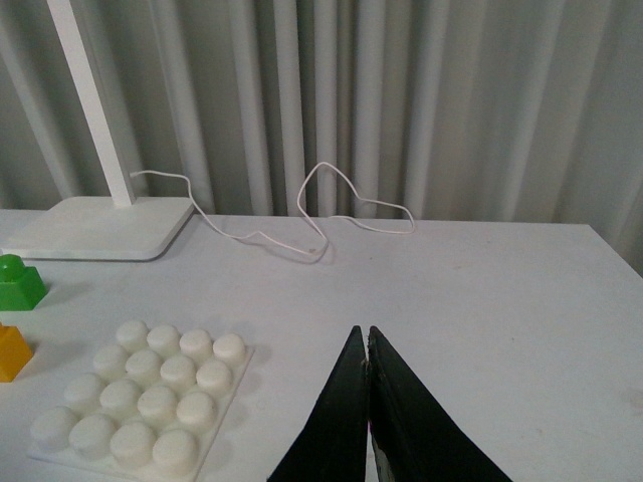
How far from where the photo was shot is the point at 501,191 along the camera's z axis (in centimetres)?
58.8

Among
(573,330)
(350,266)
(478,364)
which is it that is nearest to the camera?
(478,364)

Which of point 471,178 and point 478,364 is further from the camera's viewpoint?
point 471,178

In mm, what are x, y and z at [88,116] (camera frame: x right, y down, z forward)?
(-314, -174, 535)

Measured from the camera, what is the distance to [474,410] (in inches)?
12.32

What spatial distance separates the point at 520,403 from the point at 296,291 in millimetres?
239

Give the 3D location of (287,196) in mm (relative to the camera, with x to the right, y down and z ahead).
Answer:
(-52, -76, 613)

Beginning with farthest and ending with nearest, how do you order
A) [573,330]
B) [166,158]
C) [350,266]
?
[166,158]
[350,266]
[573,330]

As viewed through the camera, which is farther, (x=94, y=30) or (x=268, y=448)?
(x=94, y=30)

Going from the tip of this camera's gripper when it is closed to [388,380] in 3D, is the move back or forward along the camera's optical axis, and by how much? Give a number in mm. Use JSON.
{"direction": "back", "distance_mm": 23}

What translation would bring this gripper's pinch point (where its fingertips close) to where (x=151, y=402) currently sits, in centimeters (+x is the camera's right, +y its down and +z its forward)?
(-13.4, 9.3, 19.3)

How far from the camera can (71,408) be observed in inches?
11.78

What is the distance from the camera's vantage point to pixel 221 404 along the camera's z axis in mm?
315

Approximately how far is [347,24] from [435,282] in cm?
33.6

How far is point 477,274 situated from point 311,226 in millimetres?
233

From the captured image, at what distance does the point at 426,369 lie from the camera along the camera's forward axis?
34.9cm

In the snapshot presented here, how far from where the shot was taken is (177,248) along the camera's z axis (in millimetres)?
530

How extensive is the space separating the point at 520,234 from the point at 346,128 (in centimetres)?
28.5

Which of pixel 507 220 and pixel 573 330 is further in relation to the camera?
pixel 507 220

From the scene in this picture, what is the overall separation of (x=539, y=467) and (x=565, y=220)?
0.462 m

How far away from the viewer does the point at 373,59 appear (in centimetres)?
49.8

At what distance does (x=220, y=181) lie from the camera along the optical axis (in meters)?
0.642

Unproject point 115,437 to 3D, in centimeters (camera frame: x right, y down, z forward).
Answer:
(-14.2, 13.1, 27.2)

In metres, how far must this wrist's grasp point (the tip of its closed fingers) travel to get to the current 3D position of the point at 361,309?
0.322

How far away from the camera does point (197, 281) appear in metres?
0.467

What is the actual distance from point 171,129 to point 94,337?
34.8 centimetres

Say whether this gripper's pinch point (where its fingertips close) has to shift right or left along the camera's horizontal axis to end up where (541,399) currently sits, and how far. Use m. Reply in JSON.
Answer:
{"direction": "right", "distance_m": 0.169}
